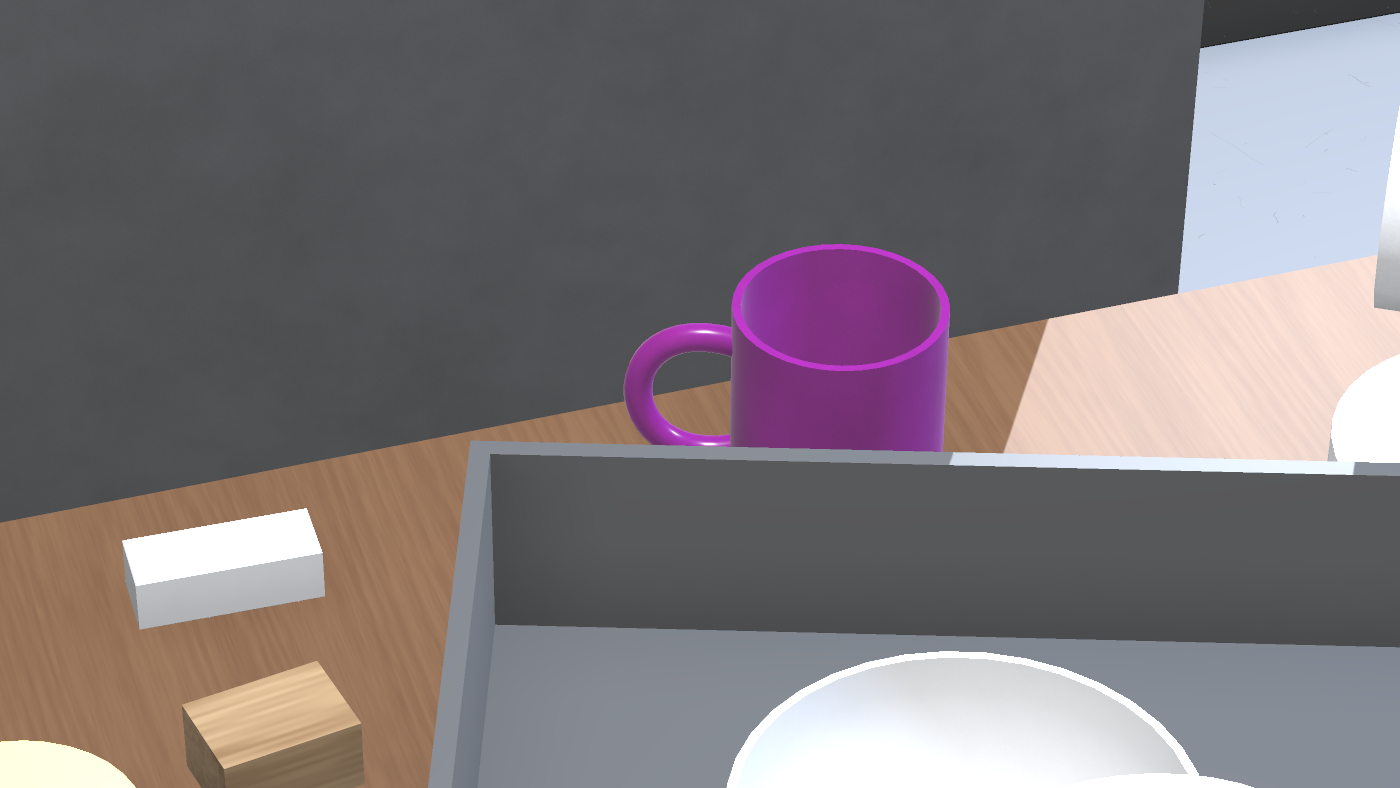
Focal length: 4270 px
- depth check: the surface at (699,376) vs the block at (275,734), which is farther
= surface at (699,376)
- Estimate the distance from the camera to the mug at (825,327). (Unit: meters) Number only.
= 1.49
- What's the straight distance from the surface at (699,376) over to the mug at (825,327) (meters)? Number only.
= 0.50
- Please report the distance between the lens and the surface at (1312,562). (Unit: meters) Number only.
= 1.40
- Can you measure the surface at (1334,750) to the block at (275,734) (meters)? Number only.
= 0.34
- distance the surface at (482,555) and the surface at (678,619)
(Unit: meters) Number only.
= 0.09
